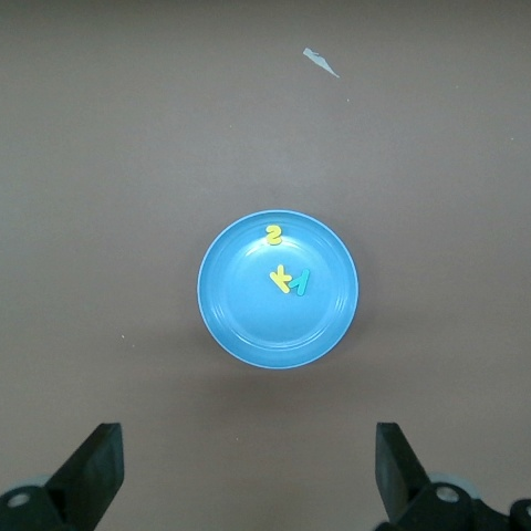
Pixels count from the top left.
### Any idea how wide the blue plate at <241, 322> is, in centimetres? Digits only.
19.8

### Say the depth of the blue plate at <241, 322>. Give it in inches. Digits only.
21.5

